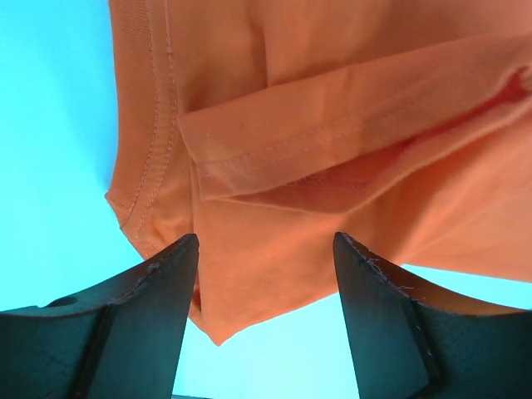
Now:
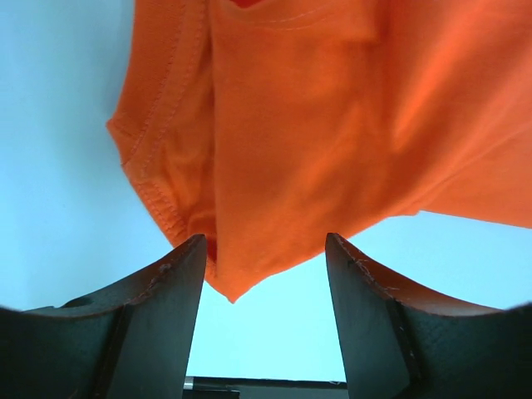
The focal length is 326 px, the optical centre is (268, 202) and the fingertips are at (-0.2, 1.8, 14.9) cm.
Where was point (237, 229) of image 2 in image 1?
[219, 284]
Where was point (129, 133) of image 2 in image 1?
[122, 204]
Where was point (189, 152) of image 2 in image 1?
[176, 216]
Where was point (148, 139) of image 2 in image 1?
[138, 207]
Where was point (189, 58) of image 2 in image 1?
[167, 141]
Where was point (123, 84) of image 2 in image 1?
[115, 165]
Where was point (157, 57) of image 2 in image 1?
[141, 142]
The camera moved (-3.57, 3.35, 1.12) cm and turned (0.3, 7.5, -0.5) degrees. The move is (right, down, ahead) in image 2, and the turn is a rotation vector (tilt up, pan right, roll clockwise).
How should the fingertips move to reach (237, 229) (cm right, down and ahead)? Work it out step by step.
Same point in image 1: (219, 284)
Lens distortion: small
Corrected for the turn = (219, 284) rotated by (-0.3, -7.5, 0.5) degrees = (173, 288)
Shift in x = 173 - 237 = -64 px
Pixels from centre = 173 - 268 = -95 px
Depth = (focal length · move right - pixels from centre · move ahead) / shift = (326 · (-3.57) - (-95) · 1.12) / (-64) = (-1163.82 - (-106.4)) / (-64) = -1057.42 / (-64) = 16.5 cm
Right of the camera = (x - centre x) · depth / focal length = (237 - 268) · 16.5 / 326 = -1.6 cm
Down from the camera = (y - centre y) · depth / focal length = (229 - 202) · 16.5 / 326 = 1.4 cm
From the fingertips = (right, down, depth) - fingertips = (-1.6, 1.4, 16.5) - (-0.2, 1.8, 14.9) = (-1.4, -0.4, 1.6) cm
Between the fingers? maybe
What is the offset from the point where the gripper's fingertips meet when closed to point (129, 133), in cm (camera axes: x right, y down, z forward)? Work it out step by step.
Same point in image 1: (122, 204)
Lens distortion: small
Corrected for the turn = (122, 204) rotated by (-0.3, -7.5, 0.5) degrees = (67, 204)
Shift in y = 204 - 133 = 71 px
Pixels from centre = 204 - 202 = 2 px
Depth = (focal length · move down - pixels from centre · move ahead) / shift = (326 · 3.35 - 2 · 1.12) / 71 = (1092.1 - 2.24) / 71 = 1089.86 / 71 = 15.4 cm
Right of the camera = (x - centre x) · depth / focal length = (129 - 268) · 15.4 / 326 = -6.6 cm
Down from the camera = (y - centre y) · depth / focal length = (133 - 202) · 15.4 / 326 = -3.3 cm
From the fingertips = (right, down, depth) - fingertips = (-6.6, -3.3, 15.4) - (-0.2, 1.8, 14.9) = (-6.4, -5.1, 0.5) cm
Between the fingers? no
